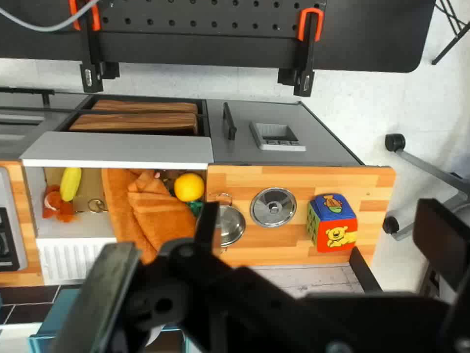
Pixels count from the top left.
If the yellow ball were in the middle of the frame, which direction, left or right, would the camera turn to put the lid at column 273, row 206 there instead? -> right
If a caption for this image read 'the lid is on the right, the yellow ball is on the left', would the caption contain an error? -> no
